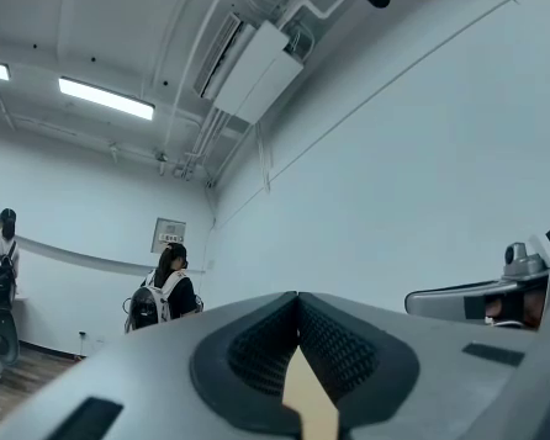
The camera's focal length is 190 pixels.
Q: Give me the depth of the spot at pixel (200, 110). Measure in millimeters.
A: 2188 mm
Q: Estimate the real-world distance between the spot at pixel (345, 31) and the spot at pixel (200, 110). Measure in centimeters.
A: 197.4 cm
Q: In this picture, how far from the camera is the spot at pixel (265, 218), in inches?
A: 69.5 in
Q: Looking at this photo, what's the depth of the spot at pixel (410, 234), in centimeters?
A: 69.3 cm
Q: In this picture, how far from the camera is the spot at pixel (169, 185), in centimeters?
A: 299.4 cm
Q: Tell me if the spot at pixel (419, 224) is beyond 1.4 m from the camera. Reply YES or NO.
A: NO
